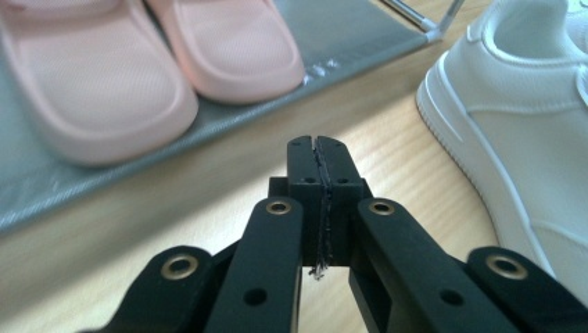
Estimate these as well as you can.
**I want the one farther from the camera, the surface at (24, 101) or the surface at (473, 104).**
surface at (473, 104)

**Calculate the distance from the surface at (384, 278) to the surface at (0, 122). [centimetres] Just the number.**
23.8

**Check: the surface at (517, 151) nearer than 10 cm to camera? Answer yes or no.**
No.

